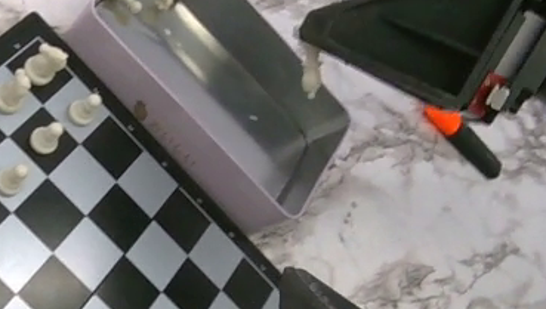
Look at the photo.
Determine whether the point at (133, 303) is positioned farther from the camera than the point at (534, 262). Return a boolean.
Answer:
False
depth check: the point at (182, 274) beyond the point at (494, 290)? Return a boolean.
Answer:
False
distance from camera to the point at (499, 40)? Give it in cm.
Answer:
30.0cm.
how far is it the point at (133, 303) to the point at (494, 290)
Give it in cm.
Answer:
39.3cm.
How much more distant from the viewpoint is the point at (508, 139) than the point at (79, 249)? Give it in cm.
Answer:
39.5cm.
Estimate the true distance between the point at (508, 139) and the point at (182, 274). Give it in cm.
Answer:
47.3cm.
